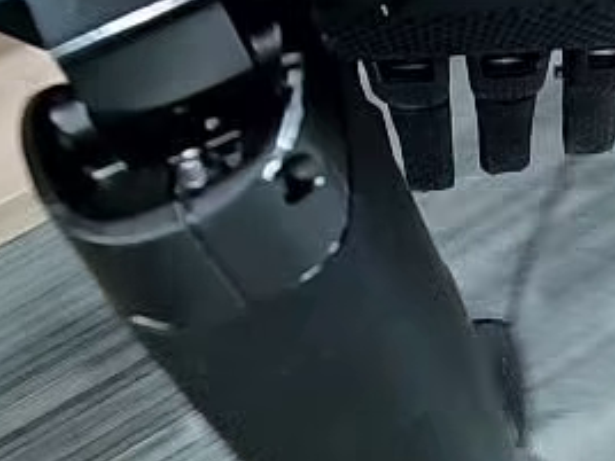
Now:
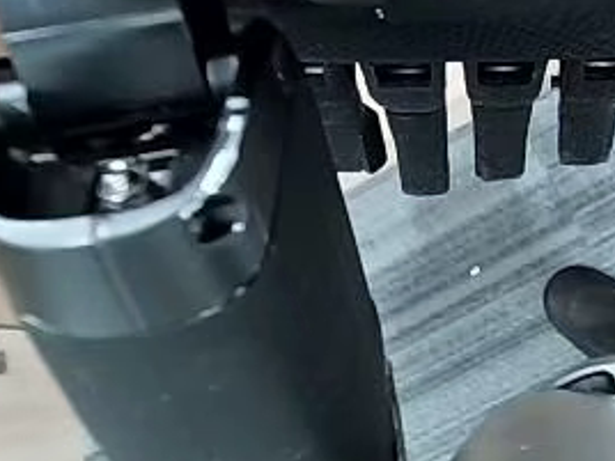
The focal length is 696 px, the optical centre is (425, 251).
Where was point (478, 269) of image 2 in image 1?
hidden
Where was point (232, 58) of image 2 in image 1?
on the gripper
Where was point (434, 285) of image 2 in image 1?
hidden
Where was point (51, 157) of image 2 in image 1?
on the gripper
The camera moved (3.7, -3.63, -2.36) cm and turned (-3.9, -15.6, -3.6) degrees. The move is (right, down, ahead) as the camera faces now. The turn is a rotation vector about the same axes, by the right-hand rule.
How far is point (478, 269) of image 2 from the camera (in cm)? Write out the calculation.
In image 1: hidden, so can't triangulate
Depth ≈ 63.1 cm
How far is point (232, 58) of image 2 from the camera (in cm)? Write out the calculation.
In image 1: it moves with the camera, so can't triangulate
Depth ≈ 6.1 cm
